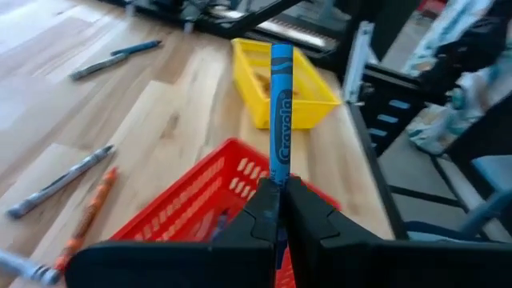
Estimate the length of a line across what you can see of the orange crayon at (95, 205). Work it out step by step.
Real size ≈ 8.9 cm
Edge pixels: (59, 270), (116, 168)
Apparent size = √((116 − 59)² + (270 − 168)²) = 117 px
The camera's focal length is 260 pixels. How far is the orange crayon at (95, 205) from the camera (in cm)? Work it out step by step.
Depth = focal length × real size ÷ apparent size = 260 × 8.9 ÷ 117 = 19.8 cm
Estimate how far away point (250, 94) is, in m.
0.350
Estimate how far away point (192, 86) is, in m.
0.370
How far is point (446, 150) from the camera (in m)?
2.099
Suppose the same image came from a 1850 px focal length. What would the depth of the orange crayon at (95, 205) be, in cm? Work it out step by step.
Depth = focal length × real size ÷ apparent size = 1850 × 8.9 ÷ 117 = 140.7 cm
